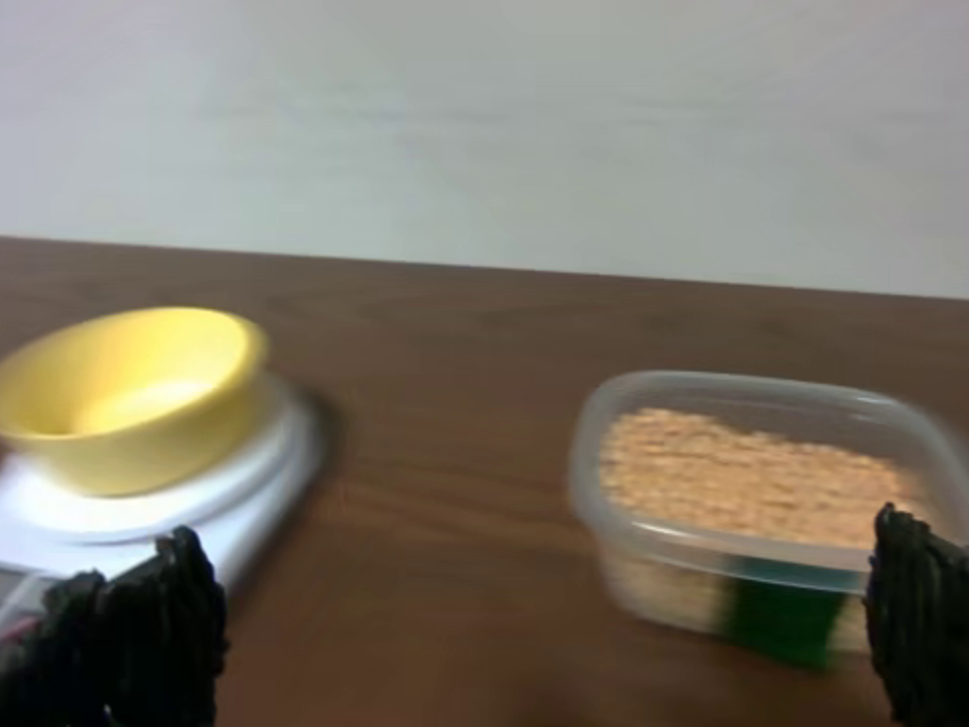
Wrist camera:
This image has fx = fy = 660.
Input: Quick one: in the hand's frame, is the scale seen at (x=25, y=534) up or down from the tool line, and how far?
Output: 13.1 cm down.
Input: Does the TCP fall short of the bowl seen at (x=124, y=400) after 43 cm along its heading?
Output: No.
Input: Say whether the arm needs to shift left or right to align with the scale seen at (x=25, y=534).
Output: Left.
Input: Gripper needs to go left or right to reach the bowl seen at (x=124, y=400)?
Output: Left.
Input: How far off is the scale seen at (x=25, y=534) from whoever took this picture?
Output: 30.6 cm.
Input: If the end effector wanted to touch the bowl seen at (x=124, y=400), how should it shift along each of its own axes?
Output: 22.4 cm left, 9.8 cm down, 24.4 cm forward.
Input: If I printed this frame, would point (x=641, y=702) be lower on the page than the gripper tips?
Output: Yes.
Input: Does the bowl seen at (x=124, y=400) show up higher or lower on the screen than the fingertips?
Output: Higher.
